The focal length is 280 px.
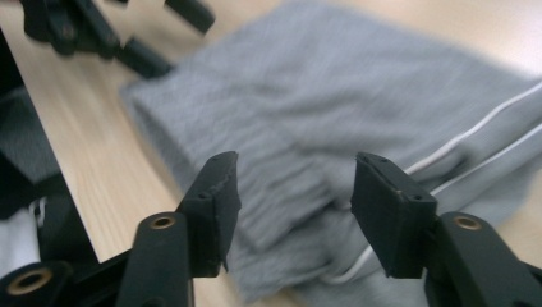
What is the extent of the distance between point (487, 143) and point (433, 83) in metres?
0.06

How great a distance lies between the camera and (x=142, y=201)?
171 mm

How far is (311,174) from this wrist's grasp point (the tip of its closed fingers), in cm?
5.8

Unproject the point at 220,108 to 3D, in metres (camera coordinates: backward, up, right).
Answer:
(-0.202, 0.033, -0.036)

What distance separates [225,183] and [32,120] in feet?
3.90

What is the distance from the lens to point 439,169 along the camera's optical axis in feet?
0.52

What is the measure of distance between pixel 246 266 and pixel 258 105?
0.11 m

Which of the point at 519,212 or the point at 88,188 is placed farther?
the point at 88,188

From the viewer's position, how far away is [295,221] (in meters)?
0.15

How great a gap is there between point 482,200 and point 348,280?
0.10 metres

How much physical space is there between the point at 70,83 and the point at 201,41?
0.388 ft

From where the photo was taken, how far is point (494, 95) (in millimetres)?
193

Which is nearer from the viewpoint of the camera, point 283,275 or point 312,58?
point 283,275

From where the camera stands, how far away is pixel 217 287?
0.465 ft

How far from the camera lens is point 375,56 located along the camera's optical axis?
22.2 centimetres

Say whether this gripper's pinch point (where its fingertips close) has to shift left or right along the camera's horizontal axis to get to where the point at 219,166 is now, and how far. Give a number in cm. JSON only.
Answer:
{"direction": "left", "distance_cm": 2.5}

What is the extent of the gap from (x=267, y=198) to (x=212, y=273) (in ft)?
0.28

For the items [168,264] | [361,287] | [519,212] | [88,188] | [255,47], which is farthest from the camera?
[255,47]

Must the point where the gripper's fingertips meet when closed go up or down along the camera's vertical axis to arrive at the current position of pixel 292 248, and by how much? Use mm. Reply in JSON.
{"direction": "down", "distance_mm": 44}

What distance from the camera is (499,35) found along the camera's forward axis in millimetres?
235

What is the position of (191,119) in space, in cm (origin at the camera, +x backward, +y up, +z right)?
(-19.5, 2.4, -5.6)

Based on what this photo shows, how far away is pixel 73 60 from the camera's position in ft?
0.84

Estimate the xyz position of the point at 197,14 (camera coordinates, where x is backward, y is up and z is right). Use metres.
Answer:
(-0.234, 0.117, -0.062)

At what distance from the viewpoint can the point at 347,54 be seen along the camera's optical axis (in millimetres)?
226

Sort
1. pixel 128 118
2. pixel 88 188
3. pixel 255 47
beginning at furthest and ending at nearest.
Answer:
pixel 255 47 > pixel 128 118 > pixel 88 188

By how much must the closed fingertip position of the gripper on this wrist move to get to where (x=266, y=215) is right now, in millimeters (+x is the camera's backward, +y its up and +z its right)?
(-36, -27, -11)
